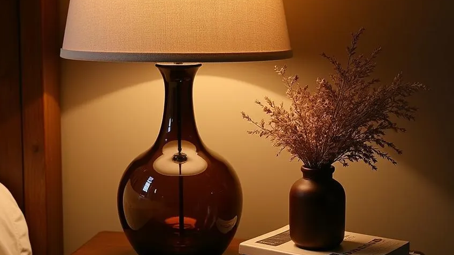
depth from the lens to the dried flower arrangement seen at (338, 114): 1.68 m.
